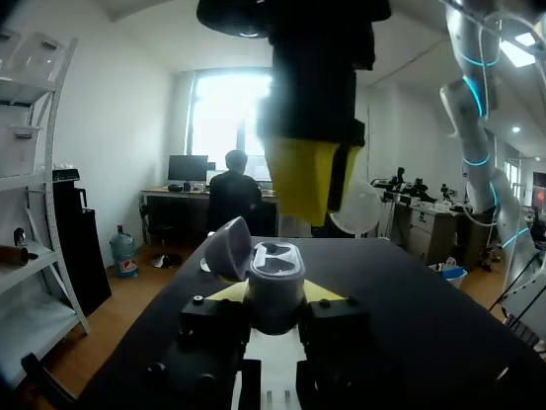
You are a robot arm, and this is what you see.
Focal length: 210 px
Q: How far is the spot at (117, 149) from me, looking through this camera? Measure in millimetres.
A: It's about 1639 mm away.
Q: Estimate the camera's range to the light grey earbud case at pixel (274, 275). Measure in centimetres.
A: It's roughly 8.7 cm from the lens.
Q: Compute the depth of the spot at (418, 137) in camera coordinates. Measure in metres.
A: 2.444 m or so.
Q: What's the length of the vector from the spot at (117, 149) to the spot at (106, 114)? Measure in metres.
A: Best guess: 0.407 m.
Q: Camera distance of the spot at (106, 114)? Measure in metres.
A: 1.363 m.
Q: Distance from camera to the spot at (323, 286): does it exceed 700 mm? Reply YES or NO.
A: NO
